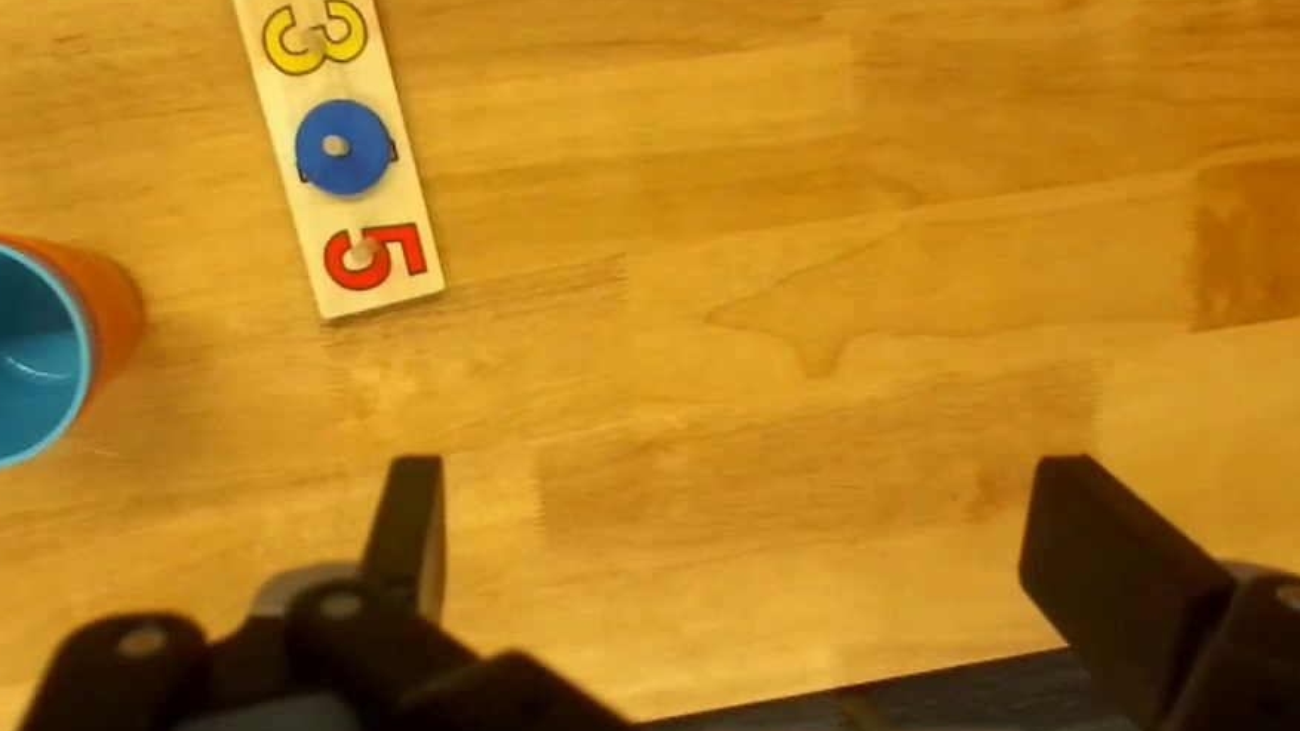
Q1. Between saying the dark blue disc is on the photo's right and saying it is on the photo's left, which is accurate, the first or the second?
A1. The second.

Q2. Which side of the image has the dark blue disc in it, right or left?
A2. Left.

